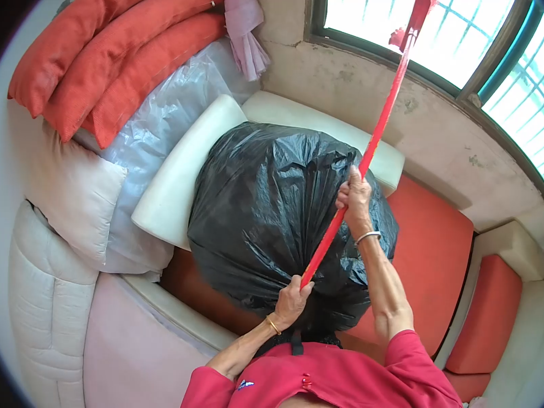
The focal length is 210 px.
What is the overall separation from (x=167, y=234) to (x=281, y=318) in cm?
53.0

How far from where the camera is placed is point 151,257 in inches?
36.73

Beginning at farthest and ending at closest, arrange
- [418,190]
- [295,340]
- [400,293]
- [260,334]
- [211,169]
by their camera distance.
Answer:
[418,190] → [211,169] → [295,340] → [260,334] → [400,293]

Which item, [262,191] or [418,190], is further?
[418,190]

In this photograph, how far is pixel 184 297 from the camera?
110.2 cm

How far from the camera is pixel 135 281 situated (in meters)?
0.975

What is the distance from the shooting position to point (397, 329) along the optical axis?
0.249 metres

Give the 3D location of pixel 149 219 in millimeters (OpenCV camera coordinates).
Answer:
(-452, 55, 683)

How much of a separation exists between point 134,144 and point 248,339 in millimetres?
761

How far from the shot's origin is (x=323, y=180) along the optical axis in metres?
0.654

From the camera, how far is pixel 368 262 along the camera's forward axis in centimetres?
36.3

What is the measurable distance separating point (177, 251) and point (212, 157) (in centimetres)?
66.1

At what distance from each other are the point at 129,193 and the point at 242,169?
491 millimetres

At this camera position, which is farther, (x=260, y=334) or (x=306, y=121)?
(x=306, y=121)

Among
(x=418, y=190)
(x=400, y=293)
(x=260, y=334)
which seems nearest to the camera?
(x=400, y=293)

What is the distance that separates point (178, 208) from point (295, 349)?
2.060 feet

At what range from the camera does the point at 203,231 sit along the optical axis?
731 mm

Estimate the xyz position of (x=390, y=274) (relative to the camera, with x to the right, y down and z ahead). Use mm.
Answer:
(218, 130, 330)

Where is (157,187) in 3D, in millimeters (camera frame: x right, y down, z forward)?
(-437, -63, 714)

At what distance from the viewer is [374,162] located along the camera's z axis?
902 millimetres

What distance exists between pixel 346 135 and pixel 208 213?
0.653m

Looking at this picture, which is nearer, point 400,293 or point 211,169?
point 400,293

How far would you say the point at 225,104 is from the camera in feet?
2.756
